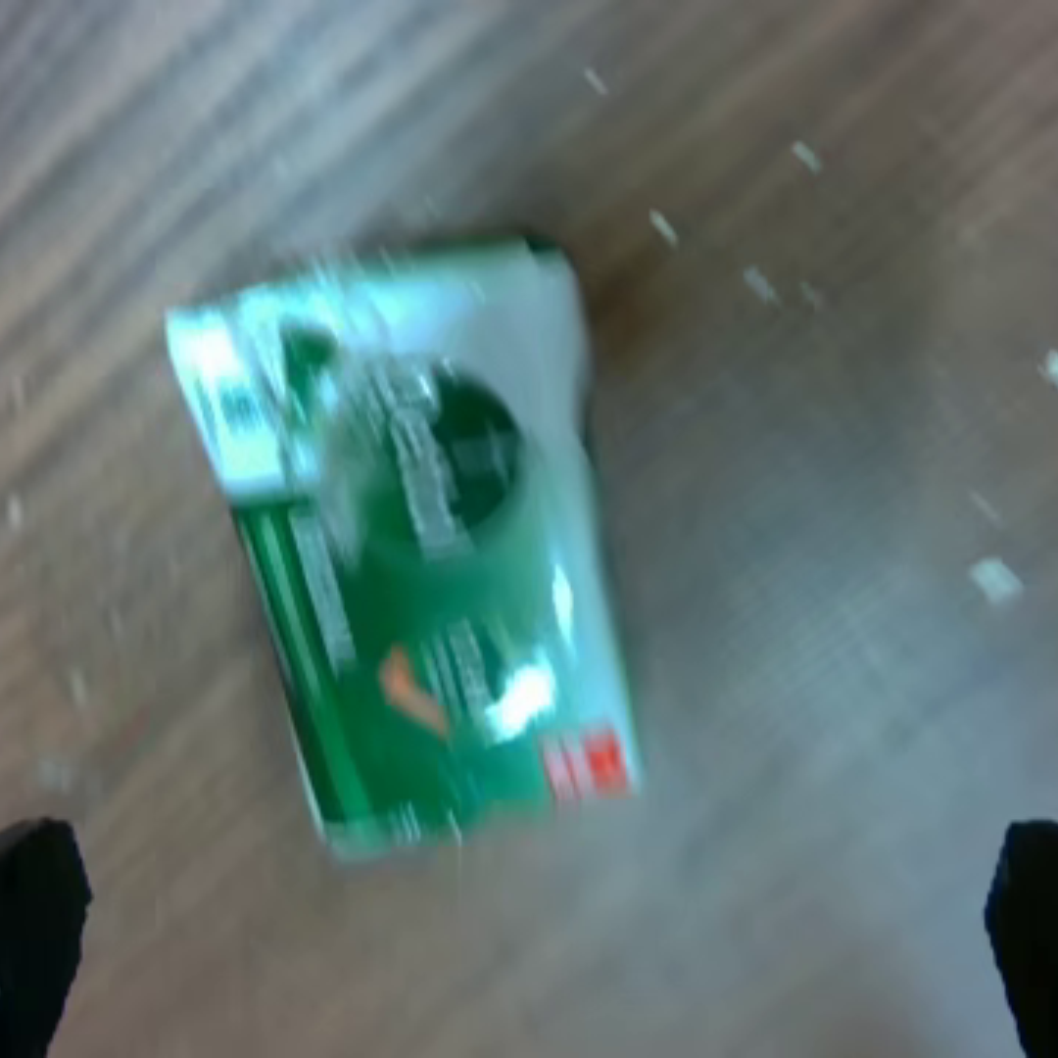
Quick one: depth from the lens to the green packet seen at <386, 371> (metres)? It's roughly 0.129 metres from the lens.
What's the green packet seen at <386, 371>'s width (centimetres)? About 5.0 centimetres.
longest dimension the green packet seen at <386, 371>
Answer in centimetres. around 8.8 centimetres
